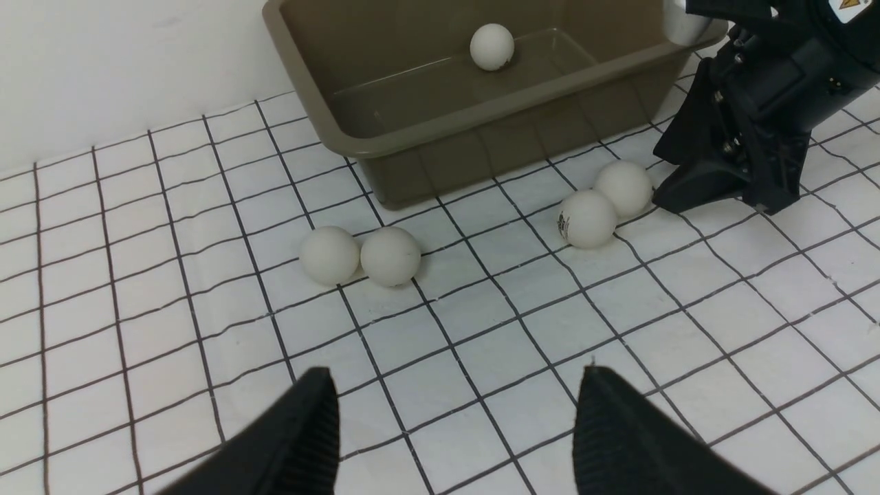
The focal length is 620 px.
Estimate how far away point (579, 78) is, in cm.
42.0
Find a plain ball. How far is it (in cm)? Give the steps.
Location: (389, 251)
Opposite edges: (363, 270), (416, 243)
Span in pixels = sqrt((416 - 363)^2 + (270 - 243)^2) = 59 px
Actual span ≈ 4.0 cm
Distance = focal length * actual span / span in pixels = 620 * 4.0 / 59 = 42.0 cm
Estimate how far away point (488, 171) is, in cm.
47.8
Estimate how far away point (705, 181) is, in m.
0.372
